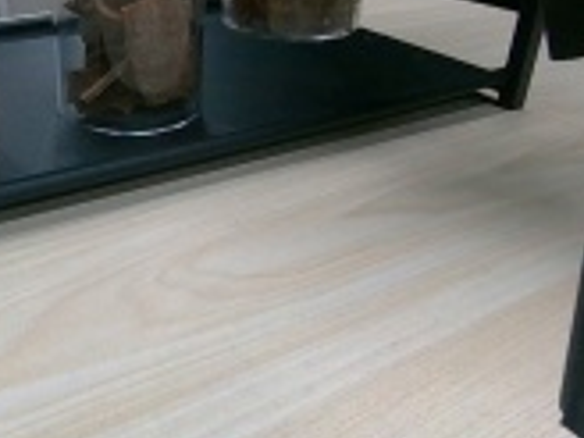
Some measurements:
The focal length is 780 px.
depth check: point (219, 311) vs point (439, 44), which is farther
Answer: point (439, 44)
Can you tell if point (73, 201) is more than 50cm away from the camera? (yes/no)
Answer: no
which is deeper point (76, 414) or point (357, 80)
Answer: point (357, 80)
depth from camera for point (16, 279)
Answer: approximately 23.3cm
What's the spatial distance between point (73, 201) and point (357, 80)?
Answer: approximately 17.9cm
